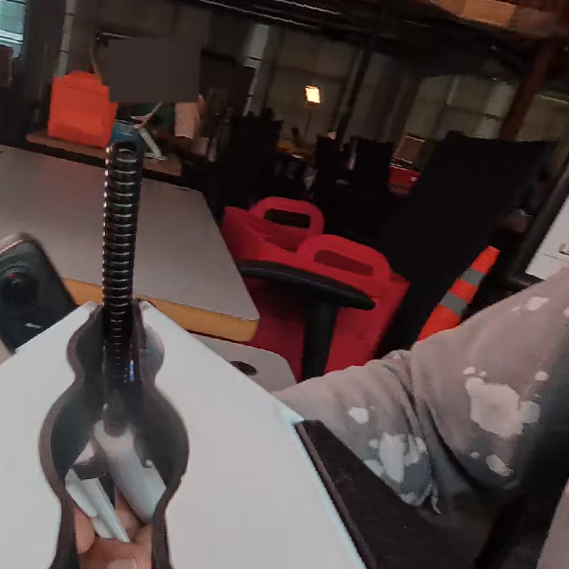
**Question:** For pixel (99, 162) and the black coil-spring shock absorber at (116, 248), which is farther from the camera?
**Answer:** pixel (99, 162)

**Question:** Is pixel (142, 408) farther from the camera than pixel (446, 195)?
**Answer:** no

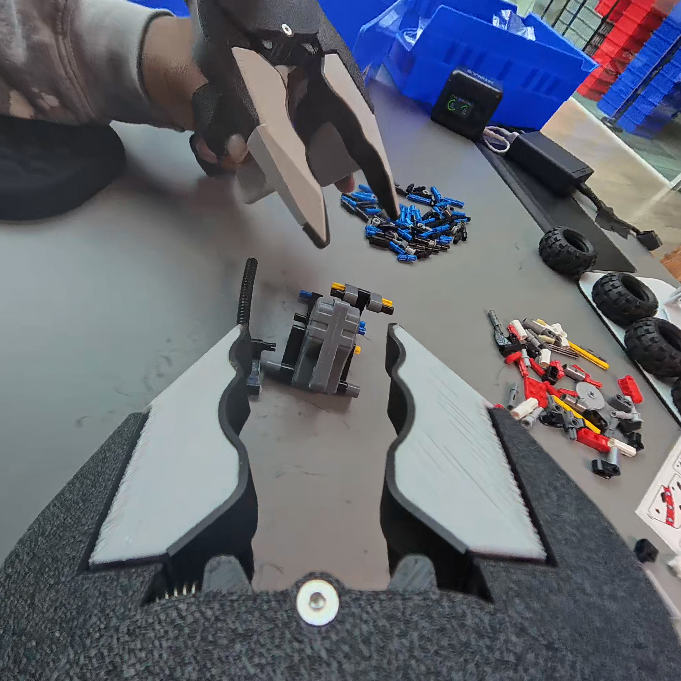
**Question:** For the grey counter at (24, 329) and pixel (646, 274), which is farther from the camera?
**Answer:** pixel (646, 274)

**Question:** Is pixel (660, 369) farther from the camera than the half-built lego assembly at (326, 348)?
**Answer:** yes

